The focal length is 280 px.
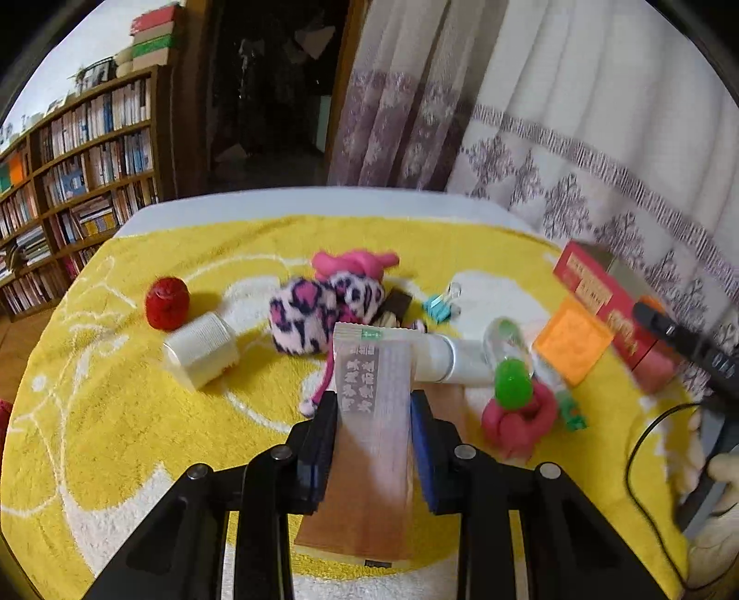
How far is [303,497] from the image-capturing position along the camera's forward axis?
6.6 cm

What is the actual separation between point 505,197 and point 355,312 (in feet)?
2.043

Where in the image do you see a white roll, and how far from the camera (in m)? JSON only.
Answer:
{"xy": [201, 356], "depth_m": 0.139}

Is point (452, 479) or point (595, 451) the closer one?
point (452, 479)

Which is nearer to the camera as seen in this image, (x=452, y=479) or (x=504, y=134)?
(x=452, y=479)

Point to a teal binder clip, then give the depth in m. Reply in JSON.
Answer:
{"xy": [439, 307], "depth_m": 0.239}

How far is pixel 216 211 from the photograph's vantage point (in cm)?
35.5

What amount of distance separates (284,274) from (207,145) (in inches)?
114.57

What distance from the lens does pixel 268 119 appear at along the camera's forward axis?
2743 mm

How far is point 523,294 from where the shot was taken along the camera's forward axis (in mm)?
297

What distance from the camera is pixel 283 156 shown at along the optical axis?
2.862m

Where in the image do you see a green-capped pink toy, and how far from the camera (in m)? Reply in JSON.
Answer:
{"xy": [517, 411], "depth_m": 0.150}

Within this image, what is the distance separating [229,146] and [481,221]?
3022 mm

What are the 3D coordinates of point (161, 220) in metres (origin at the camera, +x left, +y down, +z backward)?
(0.327, -0.162, -0.327)

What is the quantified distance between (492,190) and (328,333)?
69.2 centimetres

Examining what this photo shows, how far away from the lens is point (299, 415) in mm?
157

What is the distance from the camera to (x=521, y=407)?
139 millimetres

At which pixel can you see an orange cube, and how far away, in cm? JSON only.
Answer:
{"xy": [573, 342], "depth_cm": 18.2}

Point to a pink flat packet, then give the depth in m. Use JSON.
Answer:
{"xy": [374, 416], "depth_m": 0.107}

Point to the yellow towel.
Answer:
[116,416]

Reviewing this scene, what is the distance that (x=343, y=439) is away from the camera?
10.0 cm

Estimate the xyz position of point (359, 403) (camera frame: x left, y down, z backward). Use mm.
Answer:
(6, 31, -109)
